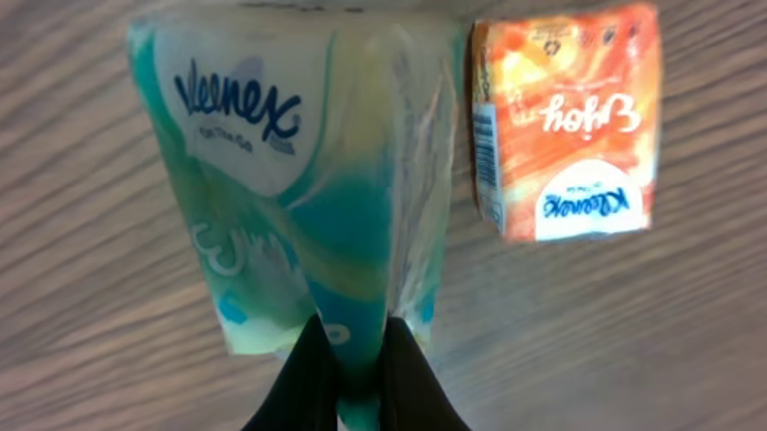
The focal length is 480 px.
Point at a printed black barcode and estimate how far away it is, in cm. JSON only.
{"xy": [484, 110], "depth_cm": 14.9}
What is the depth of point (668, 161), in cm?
18.2
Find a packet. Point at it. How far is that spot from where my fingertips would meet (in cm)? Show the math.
Where the fingertips would meet: pixel (370, 341), depth ~ 9.5 cm
Packet: pixel (569, 67), depth ~ 14.1 cm
Forward = object depth - fingertip depth = 14.1 - 9.5 = 4.6 cm
Right of the fingertips ~ 5.9 cm
Down from the fingertips ~ -6.5 cm
Distance = sqrt(forward**2 + right**2 + down**2) = sqrt(4.6**2 + 5.9**2 + (-6.5)**2) = 9.9 cm
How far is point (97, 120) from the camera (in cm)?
16.2
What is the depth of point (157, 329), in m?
0.188
